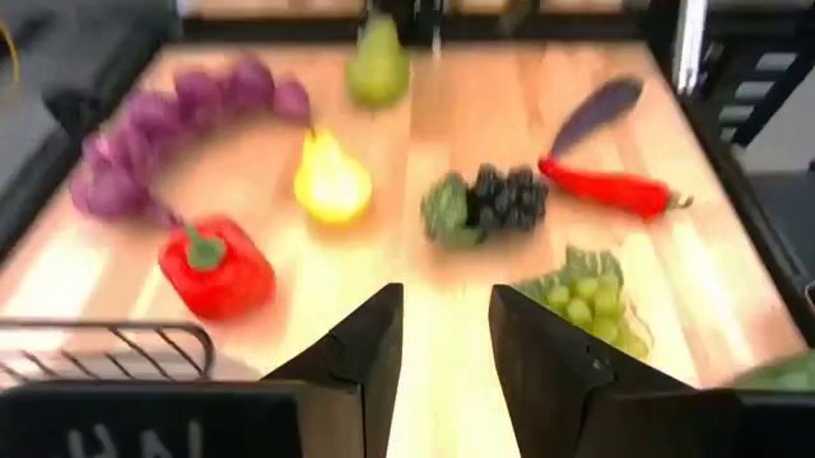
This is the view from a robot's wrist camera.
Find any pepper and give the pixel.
(218, 266)
